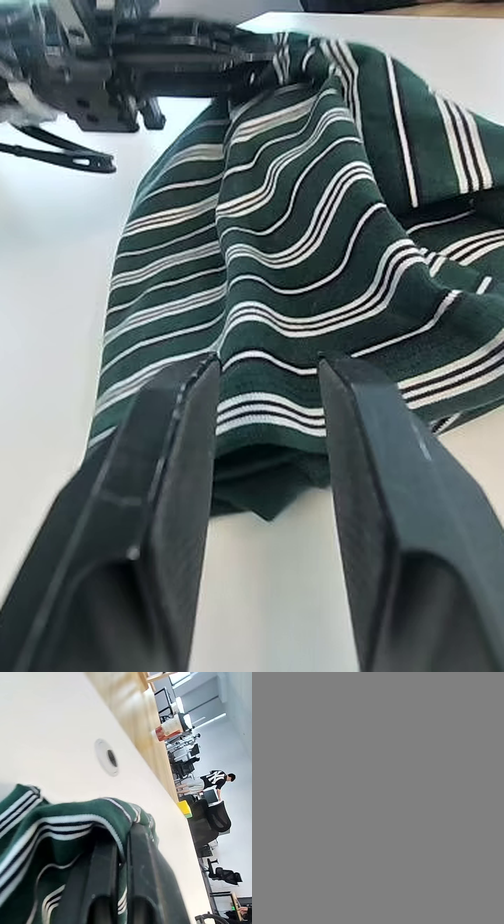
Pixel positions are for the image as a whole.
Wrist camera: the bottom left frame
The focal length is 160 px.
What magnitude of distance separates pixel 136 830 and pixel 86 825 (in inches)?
0.93

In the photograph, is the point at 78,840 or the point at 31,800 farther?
the point at 31,800

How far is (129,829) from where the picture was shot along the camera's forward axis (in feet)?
0.252

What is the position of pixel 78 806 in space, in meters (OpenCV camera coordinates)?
(-0.022, 0.004, 0.073)

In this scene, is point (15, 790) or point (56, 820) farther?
point (15, 790)

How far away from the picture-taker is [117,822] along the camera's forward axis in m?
0.074

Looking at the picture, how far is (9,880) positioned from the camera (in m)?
0.059

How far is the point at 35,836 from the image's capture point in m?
0.067

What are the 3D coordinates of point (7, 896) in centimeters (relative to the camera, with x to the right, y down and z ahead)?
(-4.7, 3.9, 5.9)

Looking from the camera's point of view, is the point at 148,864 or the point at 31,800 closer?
the point at 148,864

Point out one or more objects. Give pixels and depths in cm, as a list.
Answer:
- fabric (24,845): 6.3 cm

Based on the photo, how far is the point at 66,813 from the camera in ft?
0.227

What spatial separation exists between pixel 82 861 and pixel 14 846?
0.029 metres

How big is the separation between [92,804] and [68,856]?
0.027 meters

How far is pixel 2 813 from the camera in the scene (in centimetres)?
8.5

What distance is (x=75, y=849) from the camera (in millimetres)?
71

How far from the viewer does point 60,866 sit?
7.2 cm
